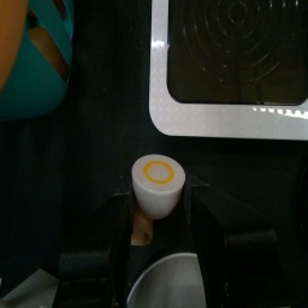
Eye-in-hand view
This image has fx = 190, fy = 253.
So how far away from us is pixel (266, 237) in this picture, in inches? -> Close to 2.8 in.
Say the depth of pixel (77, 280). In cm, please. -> It's 6.9 cm away.
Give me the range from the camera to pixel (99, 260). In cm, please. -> Looks like 6.9 cm.
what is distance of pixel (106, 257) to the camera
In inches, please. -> 2.7 in or so.
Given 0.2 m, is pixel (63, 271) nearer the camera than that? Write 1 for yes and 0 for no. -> 1
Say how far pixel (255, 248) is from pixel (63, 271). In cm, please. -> Around 7.3 cm.
